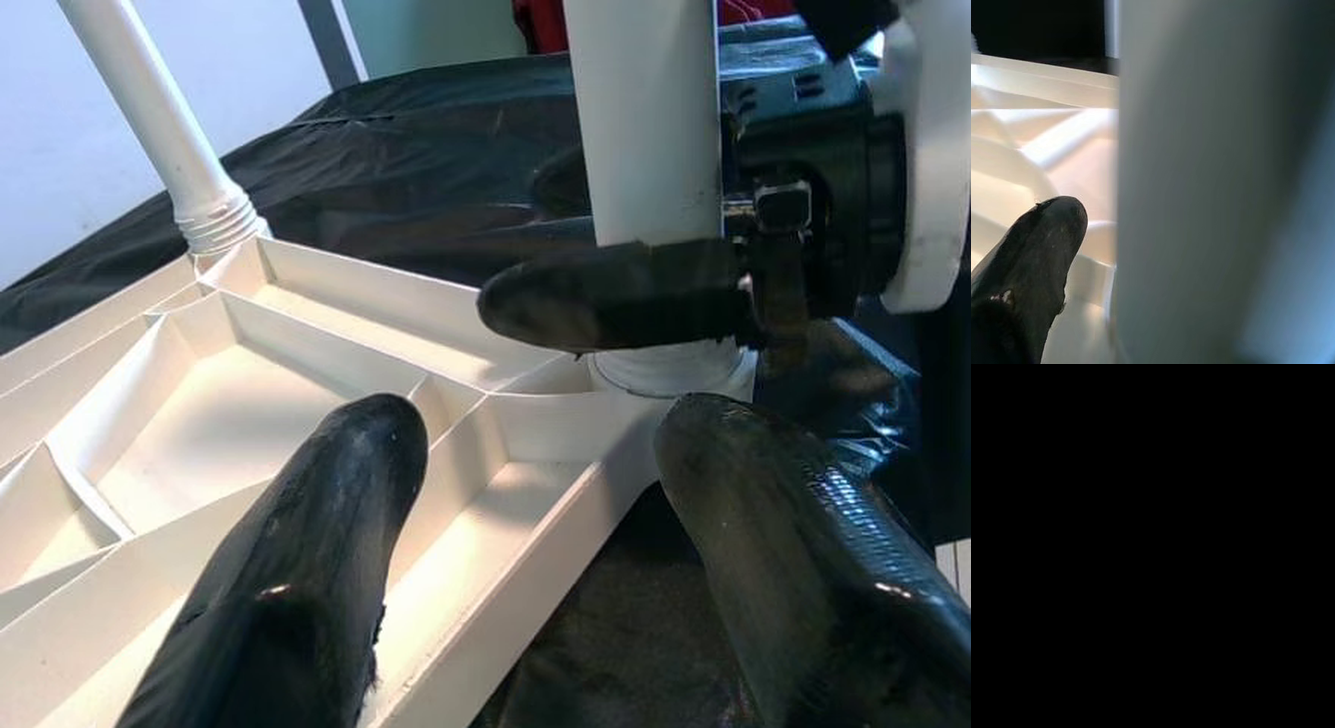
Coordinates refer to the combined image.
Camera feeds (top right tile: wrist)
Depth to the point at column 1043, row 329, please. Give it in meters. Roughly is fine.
About 0.07 meters

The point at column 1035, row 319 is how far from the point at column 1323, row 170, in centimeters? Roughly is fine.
About 6 centimeters

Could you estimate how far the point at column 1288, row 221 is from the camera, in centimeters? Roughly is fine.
About 5 centimeters

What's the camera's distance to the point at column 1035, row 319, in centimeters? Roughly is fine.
About 6 centimeters

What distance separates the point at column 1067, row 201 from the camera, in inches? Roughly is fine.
About 3 inches

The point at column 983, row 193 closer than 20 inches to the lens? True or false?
True

